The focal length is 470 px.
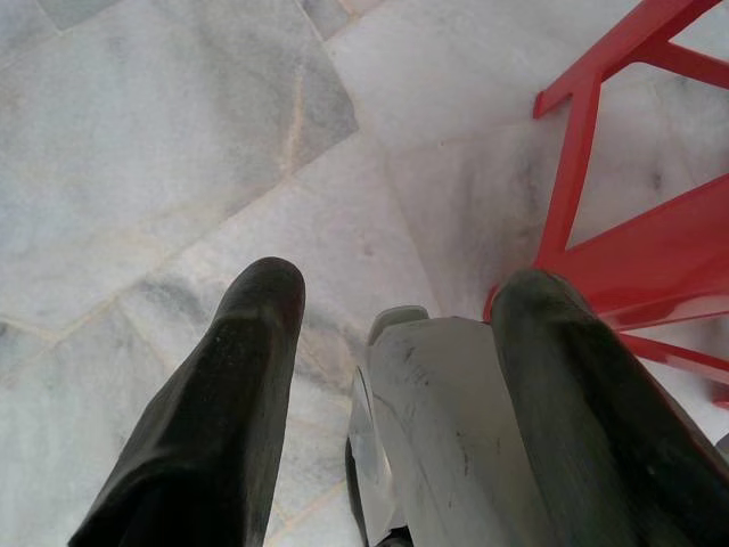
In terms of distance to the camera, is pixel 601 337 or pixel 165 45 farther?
pixel 165 45

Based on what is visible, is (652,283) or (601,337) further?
(652,283)

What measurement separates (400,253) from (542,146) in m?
0.234

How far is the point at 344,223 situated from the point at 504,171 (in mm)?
213

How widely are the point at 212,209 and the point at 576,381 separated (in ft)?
1.779

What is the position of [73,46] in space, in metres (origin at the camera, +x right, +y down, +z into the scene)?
(-0.366, -0.288, 0.582)

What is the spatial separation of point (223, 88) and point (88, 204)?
0.216 meters

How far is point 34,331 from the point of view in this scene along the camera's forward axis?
0.525 m

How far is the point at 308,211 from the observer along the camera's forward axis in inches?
22.09

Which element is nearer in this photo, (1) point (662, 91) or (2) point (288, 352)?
(2) point (288, 352)

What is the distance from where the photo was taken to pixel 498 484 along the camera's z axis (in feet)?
0.303

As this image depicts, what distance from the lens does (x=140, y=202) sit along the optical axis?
554 mm

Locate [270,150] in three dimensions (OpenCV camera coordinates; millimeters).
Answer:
(-116, -152, 571)

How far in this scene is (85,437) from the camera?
1.676ft

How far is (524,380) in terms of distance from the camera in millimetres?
83

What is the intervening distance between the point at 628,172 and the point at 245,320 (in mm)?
648

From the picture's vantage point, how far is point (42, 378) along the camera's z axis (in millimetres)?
517

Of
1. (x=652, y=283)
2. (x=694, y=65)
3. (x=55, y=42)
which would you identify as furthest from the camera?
(x=55, y=42)

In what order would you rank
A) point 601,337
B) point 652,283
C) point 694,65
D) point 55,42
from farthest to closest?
point 55,42 > point 694,65 > point 652,283 > point 601,337

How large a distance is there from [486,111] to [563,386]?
587 millimetres

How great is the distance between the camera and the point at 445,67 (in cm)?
60.1

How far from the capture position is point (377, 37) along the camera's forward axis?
0.602m

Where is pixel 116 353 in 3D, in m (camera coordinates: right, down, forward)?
(-0.281, 0.089, 0.526)
